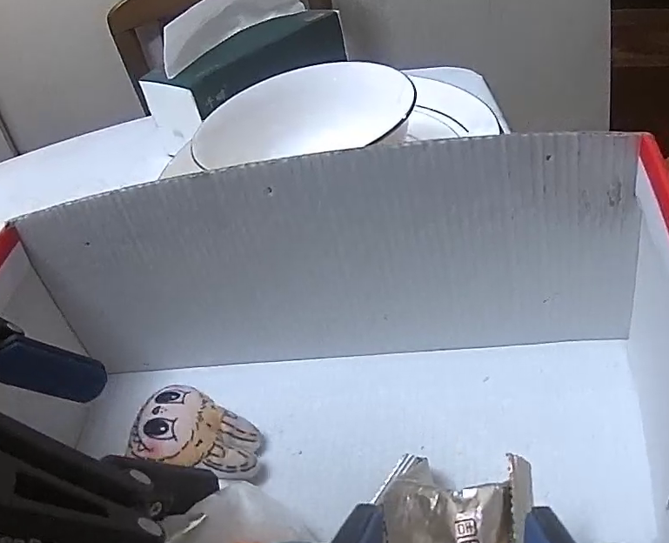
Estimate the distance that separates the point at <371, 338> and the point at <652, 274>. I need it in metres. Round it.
0.13 m.
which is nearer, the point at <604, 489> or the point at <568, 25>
The point at <604, 489>.
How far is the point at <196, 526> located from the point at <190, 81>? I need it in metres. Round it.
0.34 m.
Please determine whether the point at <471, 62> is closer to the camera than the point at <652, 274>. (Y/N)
N.
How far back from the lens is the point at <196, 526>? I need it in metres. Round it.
0.20 m.
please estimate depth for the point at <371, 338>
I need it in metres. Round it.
0.30 m.
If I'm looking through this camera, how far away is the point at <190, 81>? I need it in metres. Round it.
0.45 m.
